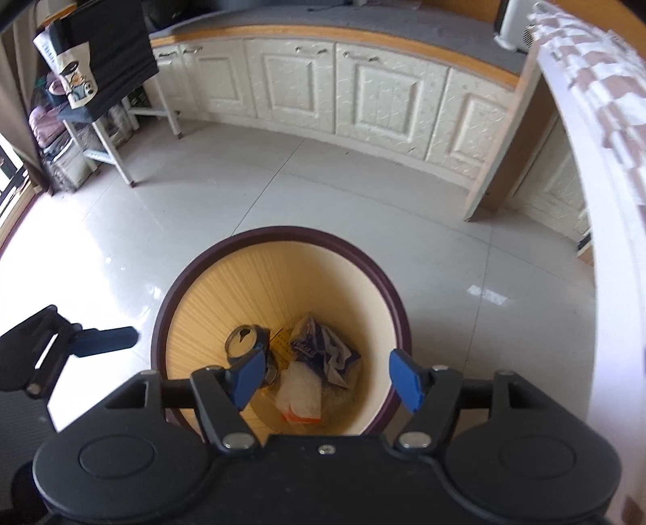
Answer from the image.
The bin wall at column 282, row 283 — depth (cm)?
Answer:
38.9 centimetres
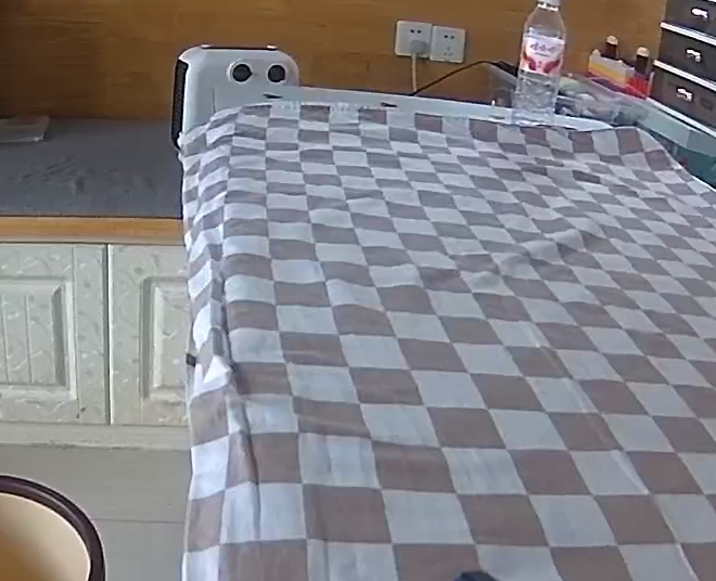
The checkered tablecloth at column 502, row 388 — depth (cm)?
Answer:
48.5 centimetres
